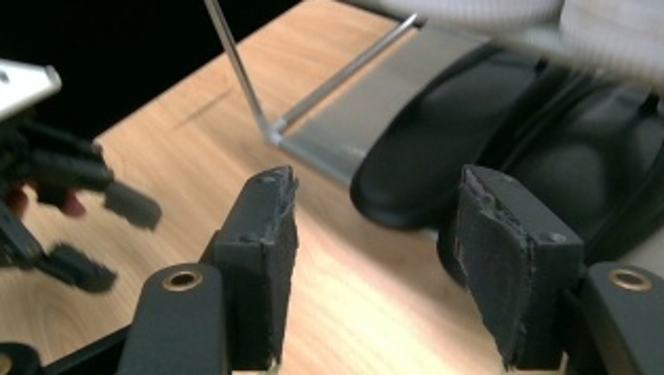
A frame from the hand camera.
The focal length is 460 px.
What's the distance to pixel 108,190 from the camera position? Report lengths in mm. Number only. 310
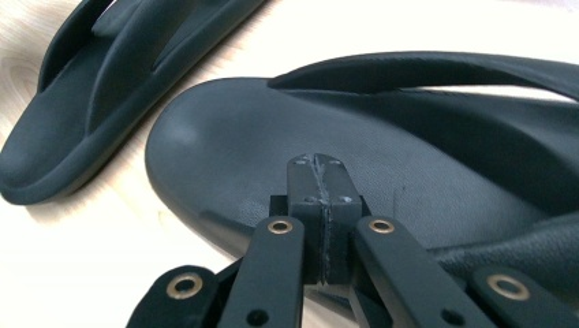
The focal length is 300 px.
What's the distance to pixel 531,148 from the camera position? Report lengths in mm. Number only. 107
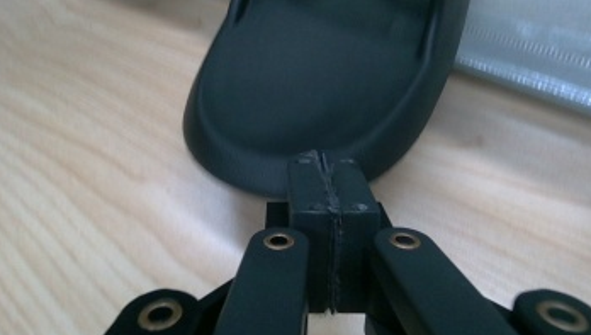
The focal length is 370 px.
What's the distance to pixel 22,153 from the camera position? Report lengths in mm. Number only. 186
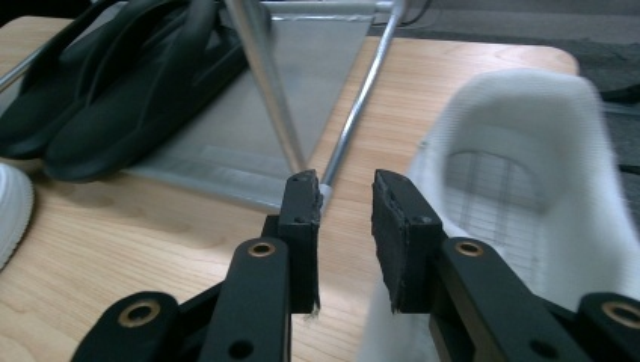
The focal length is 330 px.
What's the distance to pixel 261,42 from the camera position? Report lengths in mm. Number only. 128
